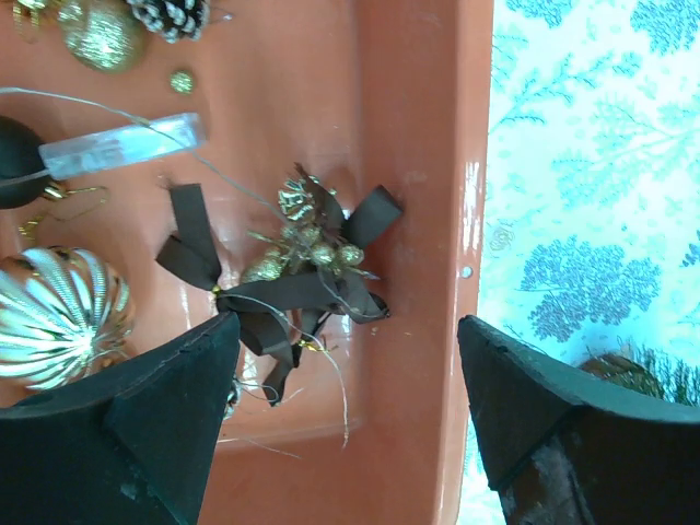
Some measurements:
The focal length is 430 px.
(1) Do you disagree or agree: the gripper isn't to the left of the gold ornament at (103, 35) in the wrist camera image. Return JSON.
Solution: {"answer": "agree"}
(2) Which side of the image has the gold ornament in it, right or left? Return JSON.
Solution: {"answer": "left"}
